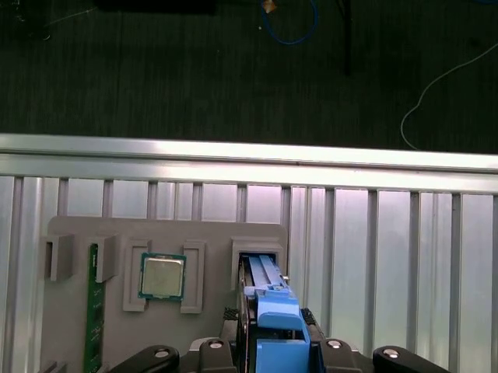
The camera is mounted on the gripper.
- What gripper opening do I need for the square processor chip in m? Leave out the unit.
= 0.035
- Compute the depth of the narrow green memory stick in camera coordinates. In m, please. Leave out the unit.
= 0.245
